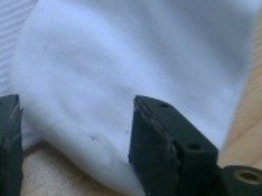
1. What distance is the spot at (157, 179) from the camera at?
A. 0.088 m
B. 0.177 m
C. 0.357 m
A
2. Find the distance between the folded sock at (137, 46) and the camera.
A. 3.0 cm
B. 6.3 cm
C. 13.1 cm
C
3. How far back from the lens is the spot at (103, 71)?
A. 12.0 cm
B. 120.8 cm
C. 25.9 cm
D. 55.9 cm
A
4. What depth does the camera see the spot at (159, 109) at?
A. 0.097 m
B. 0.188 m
A
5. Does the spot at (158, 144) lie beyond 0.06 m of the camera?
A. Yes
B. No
A
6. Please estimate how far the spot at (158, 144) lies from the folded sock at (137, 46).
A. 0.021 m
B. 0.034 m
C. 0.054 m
C
